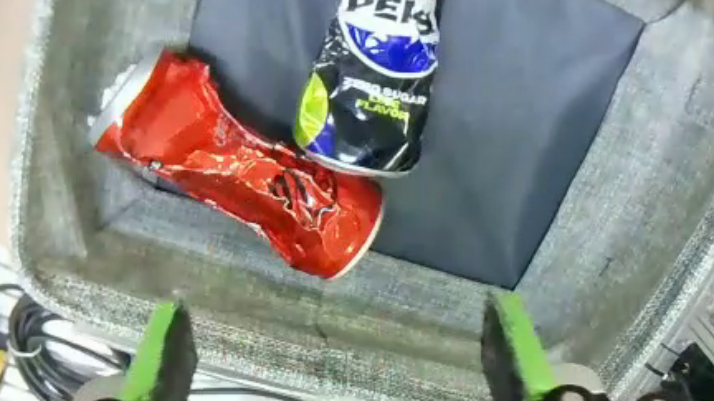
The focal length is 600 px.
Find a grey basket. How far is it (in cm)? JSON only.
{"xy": [617, 76], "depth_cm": 26.9}
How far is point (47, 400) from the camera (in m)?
0.501
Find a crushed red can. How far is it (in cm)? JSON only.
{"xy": [166, 122], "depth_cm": 24.5}
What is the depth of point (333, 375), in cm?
24.6
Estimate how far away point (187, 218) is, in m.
0.293
